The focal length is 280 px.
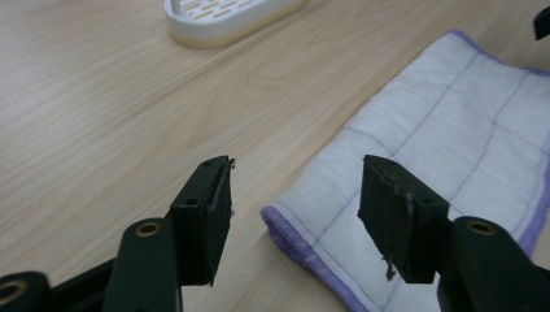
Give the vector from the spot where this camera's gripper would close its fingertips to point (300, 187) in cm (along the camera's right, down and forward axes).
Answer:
(0.6, 1.2, 6.0)

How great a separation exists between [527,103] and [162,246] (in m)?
0.30

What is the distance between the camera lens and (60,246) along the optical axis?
0.478 feet

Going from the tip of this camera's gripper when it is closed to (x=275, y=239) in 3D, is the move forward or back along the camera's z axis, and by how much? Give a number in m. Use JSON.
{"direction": "forward", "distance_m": 0.042}

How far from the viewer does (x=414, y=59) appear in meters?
0.27

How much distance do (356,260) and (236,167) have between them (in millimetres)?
91

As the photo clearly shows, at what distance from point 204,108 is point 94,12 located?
0.577ft

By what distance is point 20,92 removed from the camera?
206 millimetres

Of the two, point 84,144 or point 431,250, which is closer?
point 431,250

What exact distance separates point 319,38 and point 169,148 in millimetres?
185

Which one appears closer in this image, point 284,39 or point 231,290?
point 231,290

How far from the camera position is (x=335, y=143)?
19.7 cm

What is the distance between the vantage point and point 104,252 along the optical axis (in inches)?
5.74

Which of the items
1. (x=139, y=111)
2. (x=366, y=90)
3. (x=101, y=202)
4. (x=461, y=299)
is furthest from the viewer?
(x=366, y=90)

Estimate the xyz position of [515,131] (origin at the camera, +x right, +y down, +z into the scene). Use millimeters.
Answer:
(193, -19, 224)

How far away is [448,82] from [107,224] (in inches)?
10.85

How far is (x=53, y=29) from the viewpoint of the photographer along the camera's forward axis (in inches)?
10.01

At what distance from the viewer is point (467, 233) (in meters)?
0.06

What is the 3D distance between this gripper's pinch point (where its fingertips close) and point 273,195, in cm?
6.4

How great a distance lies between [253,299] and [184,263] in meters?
0.08

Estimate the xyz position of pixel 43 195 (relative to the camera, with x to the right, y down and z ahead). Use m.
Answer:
(-0.134, 0.023, 0.161)

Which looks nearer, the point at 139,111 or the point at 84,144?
the point at 84,144

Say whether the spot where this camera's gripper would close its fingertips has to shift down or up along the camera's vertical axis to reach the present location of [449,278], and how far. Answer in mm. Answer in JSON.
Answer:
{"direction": "down", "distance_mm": 21}

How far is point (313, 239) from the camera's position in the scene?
0.16 metres

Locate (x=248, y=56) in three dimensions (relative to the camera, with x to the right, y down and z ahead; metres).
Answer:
(-0.024, -0.089, 0.253)

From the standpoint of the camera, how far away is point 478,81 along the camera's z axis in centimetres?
24.9

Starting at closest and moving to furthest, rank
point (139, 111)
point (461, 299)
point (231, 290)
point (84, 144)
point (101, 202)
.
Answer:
point (461, 299), point (231, 290), point (101, 202), point (84, 144), point (139, 111)
